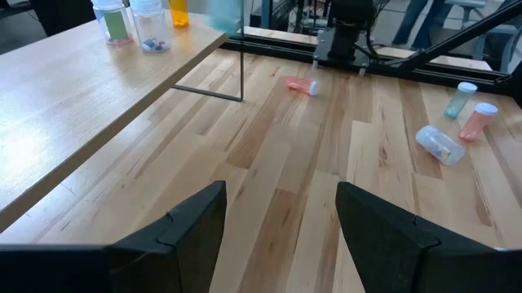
For the longest reach from an image edge to the pink bottle at pixel column 486, row 111, should the arm enter from the right or left edge?
A. right
B. left
B
The orange bottle at pixel column 178, row 15 should sit in the middle of the final image. Adding canvas is not allowed, only trimming: which side, left or right?
A. right
B. left
A
If the orange bottle at pixel column 178, row 15 were slid straight toward the pink bottle at pixel column 486, row 111, would it move left or right across the image?
A. right
B. left
A
